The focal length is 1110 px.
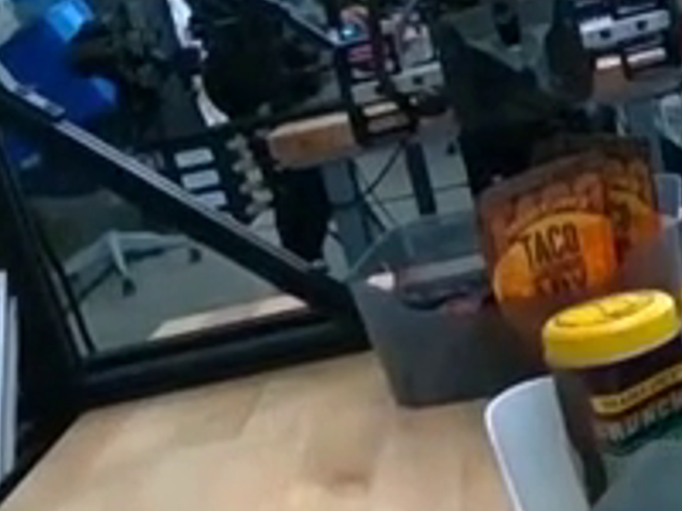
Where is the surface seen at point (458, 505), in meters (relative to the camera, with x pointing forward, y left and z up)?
(0.507, -0.055, -0.115)

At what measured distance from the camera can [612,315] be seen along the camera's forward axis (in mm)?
383

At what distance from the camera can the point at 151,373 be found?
80.7 cm

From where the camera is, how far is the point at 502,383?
1.994 ft

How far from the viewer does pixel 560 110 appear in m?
0.56

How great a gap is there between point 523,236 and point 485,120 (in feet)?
0.20

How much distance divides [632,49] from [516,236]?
12.7 cm

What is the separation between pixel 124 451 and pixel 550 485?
33.8cm

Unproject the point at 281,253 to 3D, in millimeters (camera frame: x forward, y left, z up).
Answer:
(808, 38, 0)

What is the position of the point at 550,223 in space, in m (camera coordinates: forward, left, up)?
(0.555, -0.107, 0.017)

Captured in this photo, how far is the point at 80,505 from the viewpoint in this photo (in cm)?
63.1

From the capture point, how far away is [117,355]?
2.733 feet

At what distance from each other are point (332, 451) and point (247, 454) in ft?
0.18

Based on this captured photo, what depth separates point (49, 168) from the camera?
85.8cm

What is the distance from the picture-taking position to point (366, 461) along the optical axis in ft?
1.92

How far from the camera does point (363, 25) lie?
1.994ft

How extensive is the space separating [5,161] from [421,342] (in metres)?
0.35
